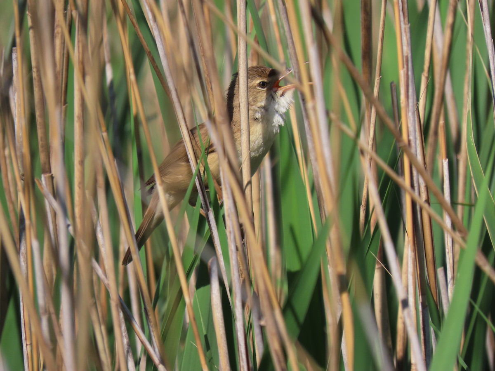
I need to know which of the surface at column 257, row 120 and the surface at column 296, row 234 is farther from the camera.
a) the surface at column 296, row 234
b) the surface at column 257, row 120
b) the surface at column 257, row 120
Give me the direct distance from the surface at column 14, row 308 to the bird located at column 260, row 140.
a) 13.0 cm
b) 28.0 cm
a) 13.0 cm
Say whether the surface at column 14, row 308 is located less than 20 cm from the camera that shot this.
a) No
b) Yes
a) No
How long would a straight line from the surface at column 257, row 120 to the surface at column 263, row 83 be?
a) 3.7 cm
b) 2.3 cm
b) 2.3 cm
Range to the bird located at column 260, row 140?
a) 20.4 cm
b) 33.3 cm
b) 33.3 cm
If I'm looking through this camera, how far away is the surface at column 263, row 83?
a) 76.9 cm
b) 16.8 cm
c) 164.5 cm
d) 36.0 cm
d) 36.0 cm
